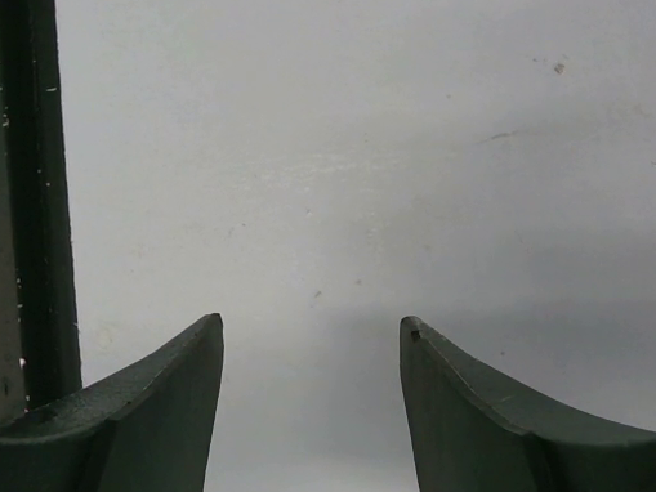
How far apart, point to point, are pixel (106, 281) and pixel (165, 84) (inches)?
4.2

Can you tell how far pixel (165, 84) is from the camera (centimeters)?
25.9

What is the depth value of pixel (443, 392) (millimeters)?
97

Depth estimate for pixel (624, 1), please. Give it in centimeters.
21.6

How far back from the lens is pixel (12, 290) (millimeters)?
275

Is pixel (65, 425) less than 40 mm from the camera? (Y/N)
N

